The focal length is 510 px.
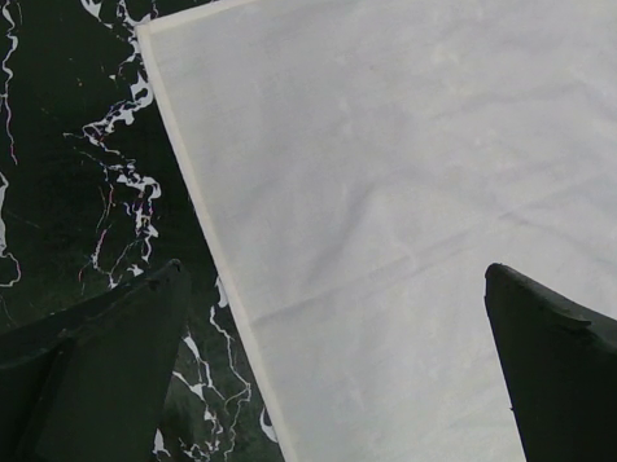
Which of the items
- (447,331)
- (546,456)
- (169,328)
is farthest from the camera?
(447,331)

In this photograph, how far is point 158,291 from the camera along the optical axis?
4.95 inches

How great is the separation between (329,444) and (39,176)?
285 mm

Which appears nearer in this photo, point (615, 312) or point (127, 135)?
point (127, 135)

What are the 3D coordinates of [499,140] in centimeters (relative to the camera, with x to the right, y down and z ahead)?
(16.8, -8.0, 43.0)

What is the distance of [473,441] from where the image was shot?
0.41 metres

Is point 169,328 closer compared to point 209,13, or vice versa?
point 169,328

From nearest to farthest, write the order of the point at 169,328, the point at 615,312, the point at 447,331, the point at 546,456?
the point at 546,456 < the point at 169,328 < the point at 447,331 < the point at 615,312

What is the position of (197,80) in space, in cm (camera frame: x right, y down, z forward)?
(-8.3, -11.3, 38.2)

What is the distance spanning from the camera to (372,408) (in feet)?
1.30

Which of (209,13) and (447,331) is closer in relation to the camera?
(209,13)

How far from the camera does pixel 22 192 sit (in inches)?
14.02

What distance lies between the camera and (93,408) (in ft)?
0.32

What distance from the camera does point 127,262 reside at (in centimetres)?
36.7

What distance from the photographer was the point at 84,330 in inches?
3.66

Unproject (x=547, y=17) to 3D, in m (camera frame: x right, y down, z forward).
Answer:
(0.224, -0.200, 0.446)

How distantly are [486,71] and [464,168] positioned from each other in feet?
0.30

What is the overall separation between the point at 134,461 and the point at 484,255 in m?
0.36

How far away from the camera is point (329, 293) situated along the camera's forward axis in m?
0.39

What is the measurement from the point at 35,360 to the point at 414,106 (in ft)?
1.25

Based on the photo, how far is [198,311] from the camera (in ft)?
1.23

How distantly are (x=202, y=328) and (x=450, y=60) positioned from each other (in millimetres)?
299

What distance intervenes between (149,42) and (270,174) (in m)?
0.13
